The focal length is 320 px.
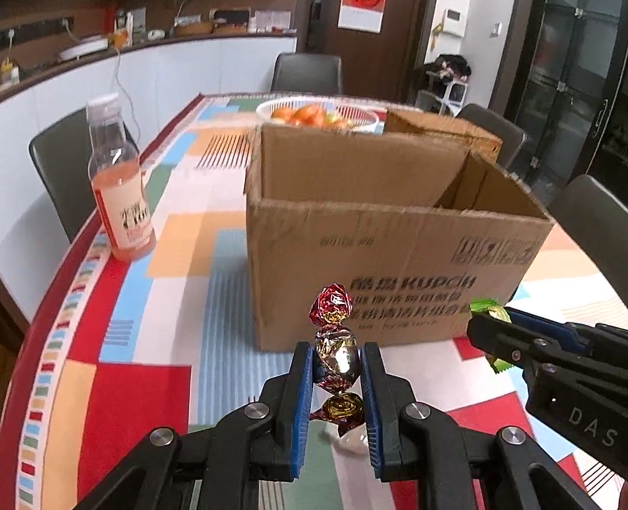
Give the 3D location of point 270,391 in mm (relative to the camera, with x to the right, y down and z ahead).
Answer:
(-14, 41, 88)

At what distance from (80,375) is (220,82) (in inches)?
76.17

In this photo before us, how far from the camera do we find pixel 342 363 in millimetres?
106

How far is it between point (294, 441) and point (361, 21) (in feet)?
8.541

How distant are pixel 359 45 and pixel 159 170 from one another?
219.1cm

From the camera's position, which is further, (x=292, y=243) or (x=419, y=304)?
(x=419, y=304)

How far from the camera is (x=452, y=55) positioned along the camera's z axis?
1846 mm

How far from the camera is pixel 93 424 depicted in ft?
0.615

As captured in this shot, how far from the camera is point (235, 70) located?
1.667 m

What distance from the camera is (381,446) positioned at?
0.064 m

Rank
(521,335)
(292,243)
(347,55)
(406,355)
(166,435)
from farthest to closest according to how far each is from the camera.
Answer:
(347,55), (406,355), (292,243), (521,335), (166,435)

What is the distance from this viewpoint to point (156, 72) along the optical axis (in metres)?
1.559

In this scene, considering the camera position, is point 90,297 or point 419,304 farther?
point 90,297

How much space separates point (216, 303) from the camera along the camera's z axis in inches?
12.04

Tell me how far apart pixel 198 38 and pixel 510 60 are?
6.239ft

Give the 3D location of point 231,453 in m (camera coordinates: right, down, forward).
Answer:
(-0.019, 0.043, 0.058)

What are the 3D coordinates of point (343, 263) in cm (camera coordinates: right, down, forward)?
(1.9, 0.5, 19.9)

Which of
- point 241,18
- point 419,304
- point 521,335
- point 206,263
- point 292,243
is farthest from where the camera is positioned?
point 241,18

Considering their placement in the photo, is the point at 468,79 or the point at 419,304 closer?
the point at 419,304

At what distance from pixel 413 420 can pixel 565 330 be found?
0.123 meters

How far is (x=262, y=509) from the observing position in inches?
6.44

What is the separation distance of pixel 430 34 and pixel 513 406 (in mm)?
2498

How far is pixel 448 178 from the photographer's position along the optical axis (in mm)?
324
